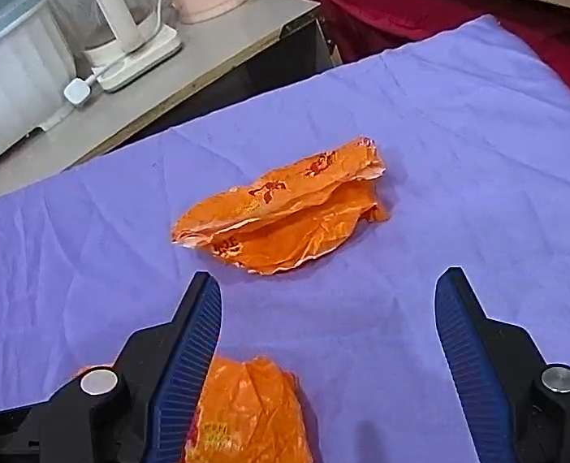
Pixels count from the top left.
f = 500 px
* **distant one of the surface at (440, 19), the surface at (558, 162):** the surface at (440, 19)
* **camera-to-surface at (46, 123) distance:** 68 cm
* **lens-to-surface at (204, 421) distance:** 22 cm
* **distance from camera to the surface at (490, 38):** 38 cm
